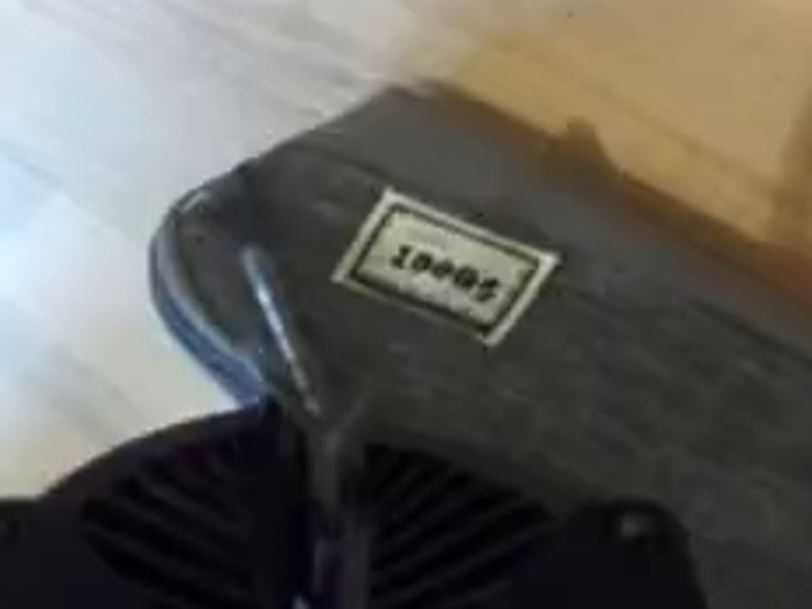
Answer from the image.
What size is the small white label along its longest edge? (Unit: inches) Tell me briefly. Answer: Estimated 1.3 inches.
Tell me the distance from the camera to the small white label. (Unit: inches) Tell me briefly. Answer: It's 9.0 inches away.
